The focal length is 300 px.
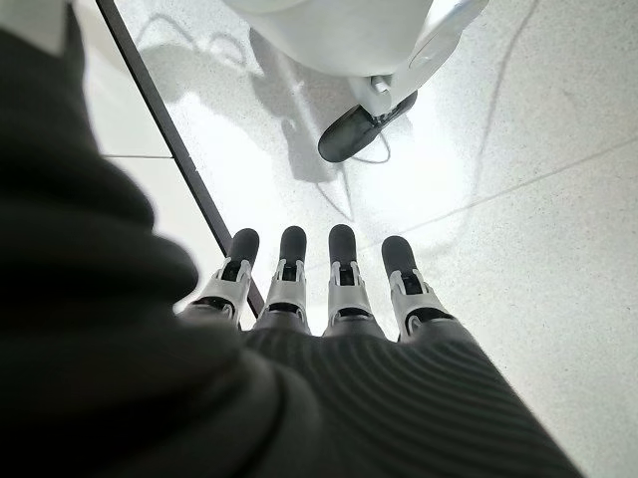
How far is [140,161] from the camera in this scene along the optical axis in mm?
422

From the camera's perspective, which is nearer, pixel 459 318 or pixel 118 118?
pixel 118 118

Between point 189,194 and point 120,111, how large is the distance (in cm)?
15.0

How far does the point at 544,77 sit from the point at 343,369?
609mm

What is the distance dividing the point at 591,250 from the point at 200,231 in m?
0.65

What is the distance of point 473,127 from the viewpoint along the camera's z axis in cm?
49.0

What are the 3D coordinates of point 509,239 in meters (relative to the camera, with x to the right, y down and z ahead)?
(0.377, -0.003, 0.515)

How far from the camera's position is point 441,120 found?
1.629 feet

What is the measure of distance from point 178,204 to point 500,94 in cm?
53.7

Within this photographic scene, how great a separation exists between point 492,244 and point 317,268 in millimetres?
314

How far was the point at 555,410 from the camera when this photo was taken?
1.786 ft

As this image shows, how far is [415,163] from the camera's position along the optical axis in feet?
1.70

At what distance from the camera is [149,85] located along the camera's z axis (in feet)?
1.78

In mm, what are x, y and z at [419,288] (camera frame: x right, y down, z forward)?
(42, 16, 100)

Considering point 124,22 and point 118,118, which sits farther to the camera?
point 124,22

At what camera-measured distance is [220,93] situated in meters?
0.56

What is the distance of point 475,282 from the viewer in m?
0.54

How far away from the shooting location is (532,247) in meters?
0.51

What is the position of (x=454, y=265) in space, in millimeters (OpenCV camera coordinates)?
(291, 44, 538)

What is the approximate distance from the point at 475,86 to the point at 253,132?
37.8cm
